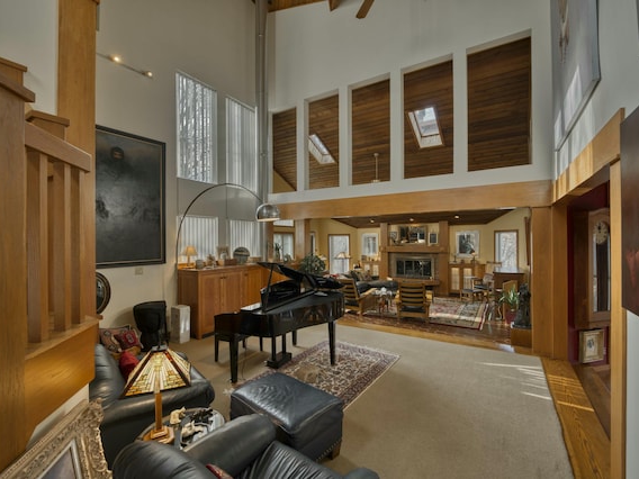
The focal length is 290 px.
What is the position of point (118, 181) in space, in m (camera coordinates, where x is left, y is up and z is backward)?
(3.10, 0.90, -4.70)

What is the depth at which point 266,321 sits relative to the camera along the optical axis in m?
3.32

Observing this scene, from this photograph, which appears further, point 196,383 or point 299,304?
point 299,304

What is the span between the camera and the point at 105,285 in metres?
4.47

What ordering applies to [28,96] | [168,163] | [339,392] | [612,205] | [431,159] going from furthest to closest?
1. [431,159]
2. [168,163]
3. [339,392]
4. [612,205]
5. [28,96]

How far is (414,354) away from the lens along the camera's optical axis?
14.2ft

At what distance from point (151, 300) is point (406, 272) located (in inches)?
321

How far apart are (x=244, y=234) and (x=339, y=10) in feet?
17.6

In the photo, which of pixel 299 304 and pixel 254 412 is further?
pixel 299 304

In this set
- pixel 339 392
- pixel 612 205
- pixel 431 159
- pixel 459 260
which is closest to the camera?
pixel 612 205

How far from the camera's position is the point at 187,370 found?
173 centimetres

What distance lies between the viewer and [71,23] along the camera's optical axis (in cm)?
159

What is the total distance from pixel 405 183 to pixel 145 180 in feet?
14.9

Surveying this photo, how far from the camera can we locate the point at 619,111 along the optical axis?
164 centimetres

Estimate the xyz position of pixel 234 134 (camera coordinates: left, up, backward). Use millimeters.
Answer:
(1904, 2379, -6746)

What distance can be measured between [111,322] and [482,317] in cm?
741

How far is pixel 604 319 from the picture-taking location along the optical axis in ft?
13.2

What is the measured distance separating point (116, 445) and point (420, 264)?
381 inches

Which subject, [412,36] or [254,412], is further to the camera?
[412,36]

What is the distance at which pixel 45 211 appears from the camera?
94cm

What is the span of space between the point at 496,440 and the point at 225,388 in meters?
2.73

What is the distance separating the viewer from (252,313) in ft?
11.2

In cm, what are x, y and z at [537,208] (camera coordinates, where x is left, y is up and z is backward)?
(-327, 46, -429)
